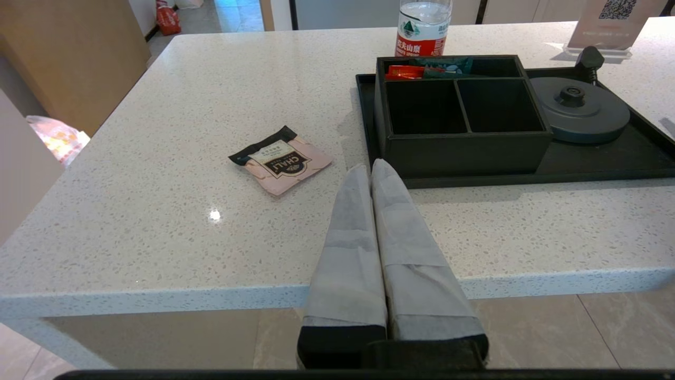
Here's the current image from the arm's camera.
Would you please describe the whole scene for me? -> A pale speckled countertop holds a pink and black packet, a clear bottle with a red and white label, and a black tray carrying a divided black box and a dark round-topped item. Two grey-covered gripper fingers reach in from the bottom of the view. A tiled floor and a brown panel can be seen around the counter.
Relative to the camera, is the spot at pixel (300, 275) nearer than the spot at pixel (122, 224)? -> yep
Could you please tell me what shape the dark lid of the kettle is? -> Round, like a disc.
